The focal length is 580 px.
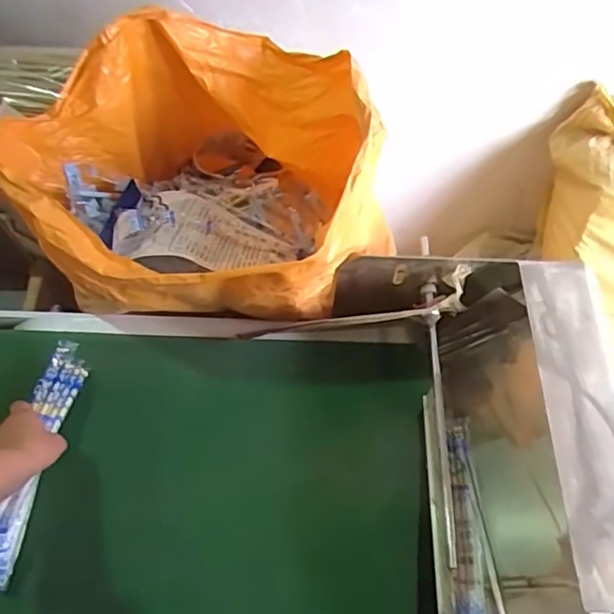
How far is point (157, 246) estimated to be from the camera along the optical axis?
28.56 inches

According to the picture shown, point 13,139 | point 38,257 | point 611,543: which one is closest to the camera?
point 611,543

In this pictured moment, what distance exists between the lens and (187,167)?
0.96 meters

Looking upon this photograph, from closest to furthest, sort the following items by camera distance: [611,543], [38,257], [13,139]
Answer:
[611,543], [13,139], [38,257]

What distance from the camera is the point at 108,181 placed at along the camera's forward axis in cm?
80.8

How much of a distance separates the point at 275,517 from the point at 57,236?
0.43 meters

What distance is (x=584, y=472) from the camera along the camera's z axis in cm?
57.7

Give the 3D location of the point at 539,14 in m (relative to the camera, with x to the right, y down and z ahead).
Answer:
(0.505, -0.637, 1.272)

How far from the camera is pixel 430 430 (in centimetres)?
70.1

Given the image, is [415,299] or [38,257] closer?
[415,299]

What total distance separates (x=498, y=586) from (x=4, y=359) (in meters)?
0.67

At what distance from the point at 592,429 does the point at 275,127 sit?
0.57 m

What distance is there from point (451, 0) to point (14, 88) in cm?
83.4

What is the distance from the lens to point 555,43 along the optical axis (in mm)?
1352

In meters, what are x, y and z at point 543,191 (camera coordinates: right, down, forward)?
(0.529, -0.258, 1.303)

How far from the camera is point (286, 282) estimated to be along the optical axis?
0.65 meters

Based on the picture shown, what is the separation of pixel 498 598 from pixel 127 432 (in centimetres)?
48.7

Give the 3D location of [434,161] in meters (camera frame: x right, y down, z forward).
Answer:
(0.378, -0.432, 1.731)

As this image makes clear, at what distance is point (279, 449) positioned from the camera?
2.576 ft

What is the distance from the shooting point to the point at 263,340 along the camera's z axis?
832mm

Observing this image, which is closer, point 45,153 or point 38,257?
point 45,153

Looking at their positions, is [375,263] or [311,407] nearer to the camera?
[375,263]

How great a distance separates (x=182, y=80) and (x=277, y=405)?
46.5 cm
